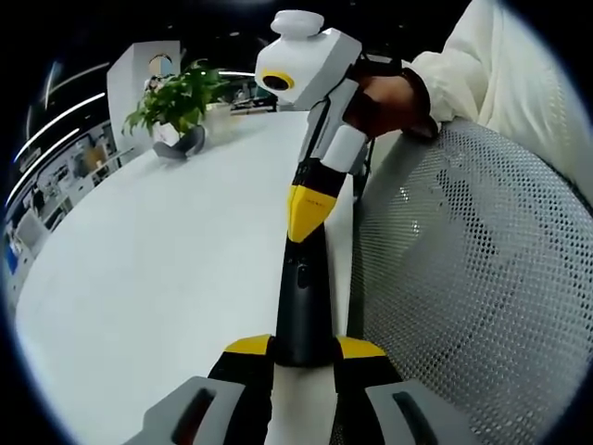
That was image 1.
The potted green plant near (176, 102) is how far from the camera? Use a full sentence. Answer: The estimated depth of the potted green plant near (176, 102) from the camera is 38.3 cm.
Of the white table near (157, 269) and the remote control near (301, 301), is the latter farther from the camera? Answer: no
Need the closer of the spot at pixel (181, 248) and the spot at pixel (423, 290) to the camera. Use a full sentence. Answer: Between the spot at pixel (181, 248) and the spot at pixel (423, 290), the one that comes first in depth is the spot at pixel (423, 290).
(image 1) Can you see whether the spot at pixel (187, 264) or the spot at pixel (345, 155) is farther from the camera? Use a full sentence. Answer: Of the spot at pixel (187, 264) and the spot at pixel (345, 155), the more distant from the viewpoint is the spot at pixel (187, 264).
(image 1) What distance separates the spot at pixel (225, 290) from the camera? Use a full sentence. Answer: The distance between the lens and the spot at pixel (225, 290) is 15.3 cm.
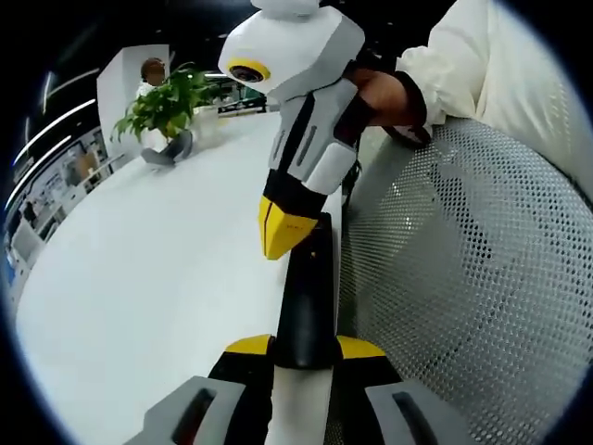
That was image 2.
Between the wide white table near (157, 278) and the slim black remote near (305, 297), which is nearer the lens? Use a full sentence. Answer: Between the slim black remote near (305, 297) and the wide white table near (157, 278), the lens is nearest to the slim black remote.
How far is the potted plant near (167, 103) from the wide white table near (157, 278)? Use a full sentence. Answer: The distance separating the potted plant near (167, 103) and the wide white table near (157, 278) is roughly 54.1 cm.
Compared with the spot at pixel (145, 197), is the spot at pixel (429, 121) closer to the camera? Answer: yes
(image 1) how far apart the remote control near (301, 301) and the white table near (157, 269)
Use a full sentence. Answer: As the crow flies, the remote control near (301, 301) to the white table near (157, 269) is 16.3 cm.
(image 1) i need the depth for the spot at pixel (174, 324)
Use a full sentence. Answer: The distance from the camera to the spot at pixel (174, 324) is 12.4 cm.
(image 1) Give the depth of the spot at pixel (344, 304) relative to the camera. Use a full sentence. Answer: From the lens, the spot at pixel (344, 304) is about 14.2 cm away.
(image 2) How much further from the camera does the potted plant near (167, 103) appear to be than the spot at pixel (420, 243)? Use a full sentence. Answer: The front-to-back separation from the spot at pixel (420, 243) back to the potted plant near (167, 103) is 22.6 cm.
